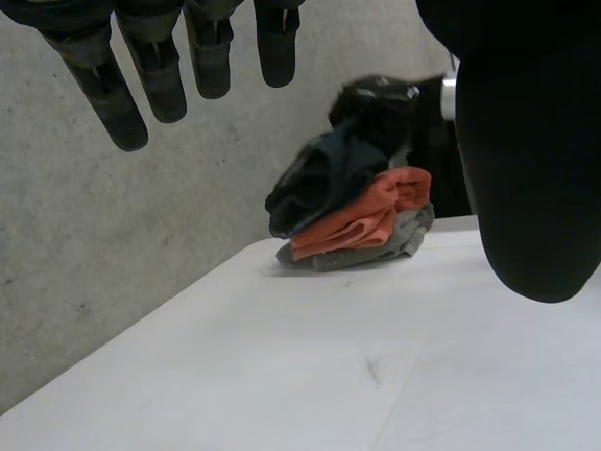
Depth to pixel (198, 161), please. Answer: It's roughly 90.3 centimetres from the lens.
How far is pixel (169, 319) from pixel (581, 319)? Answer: Looks like 58.8 centimetres.
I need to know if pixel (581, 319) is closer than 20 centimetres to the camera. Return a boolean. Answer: False
